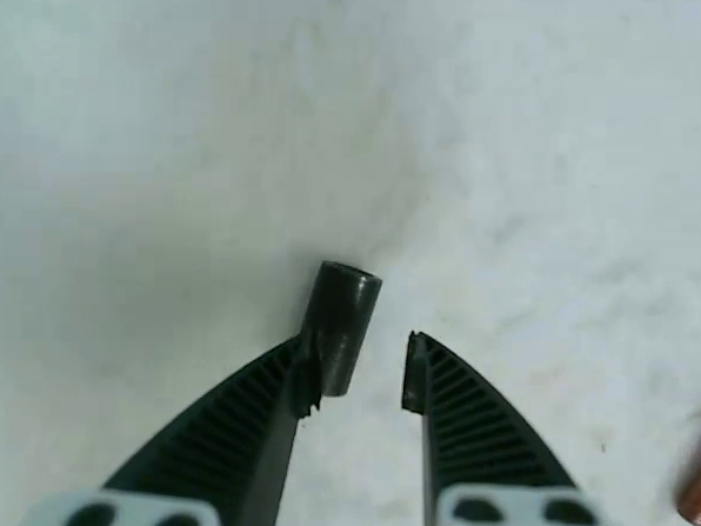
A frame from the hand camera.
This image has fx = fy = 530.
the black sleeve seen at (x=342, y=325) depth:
14.4 centimeters.
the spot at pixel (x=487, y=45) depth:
15.4 centimeters.
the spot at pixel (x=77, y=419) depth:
15.7 centimeters.
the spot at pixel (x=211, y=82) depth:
14.9 centimeters.
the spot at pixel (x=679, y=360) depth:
16.9 centimeters.
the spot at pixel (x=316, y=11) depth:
14.9 centimeters.
